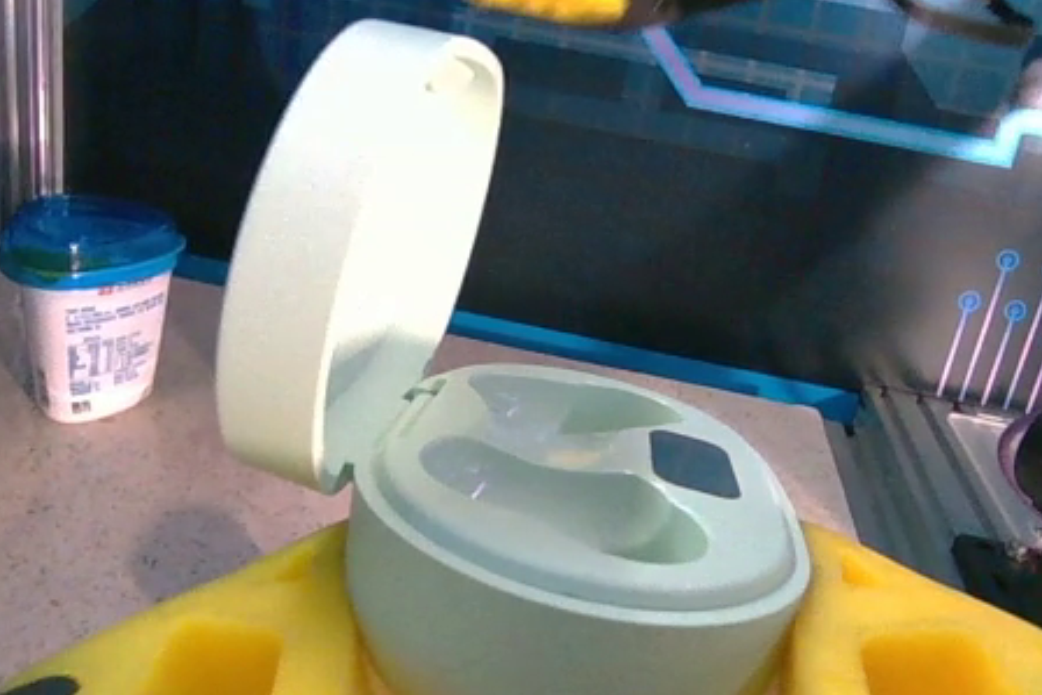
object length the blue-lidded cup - 12.6 centimeters
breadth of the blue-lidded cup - 7.6 centimeters
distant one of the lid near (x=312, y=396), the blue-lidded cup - the blue-lidded cup
